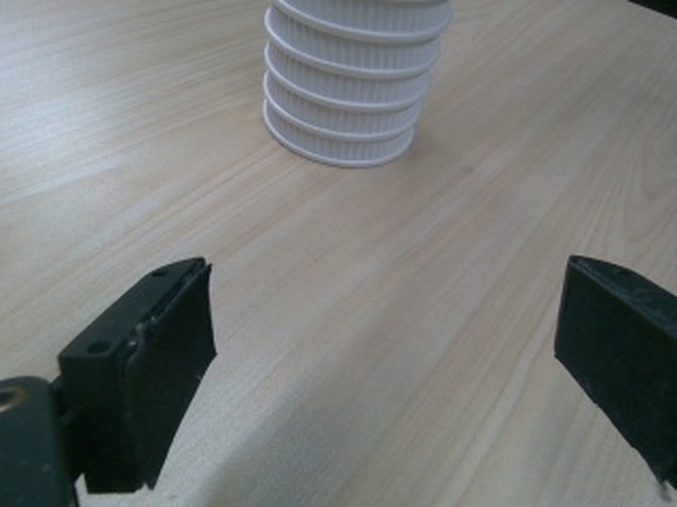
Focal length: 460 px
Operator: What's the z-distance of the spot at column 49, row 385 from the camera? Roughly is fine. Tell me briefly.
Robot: The camera sees the spot at column 49, row 385 at a depth of 0.07 meters.
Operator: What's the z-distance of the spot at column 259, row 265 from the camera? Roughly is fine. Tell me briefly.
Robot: The camera sees the spot at column 259, row 265 at a depth of 0.17 meters.
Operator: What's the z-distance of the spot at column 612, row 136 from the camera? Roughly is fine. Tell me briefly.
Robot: The camera sees the spot at column 612, row 136 at a depth of 0.27 meters.
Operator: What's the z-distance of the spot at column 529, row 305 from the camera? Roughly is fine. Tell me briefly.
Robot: The camera sees the spot at column 529, row 305 at a depth of 0.18 meters.
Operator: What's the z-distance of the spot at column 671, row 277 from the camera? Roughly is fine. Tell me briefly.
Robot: The camera sees the spot at column 671, row 277 at a depth of 0.20 meters.
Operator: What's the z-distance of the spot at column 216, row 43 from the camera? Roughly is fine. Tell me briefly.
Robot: The camera sees the spot at column 216, row 43 at a depth of 0.28 meters.
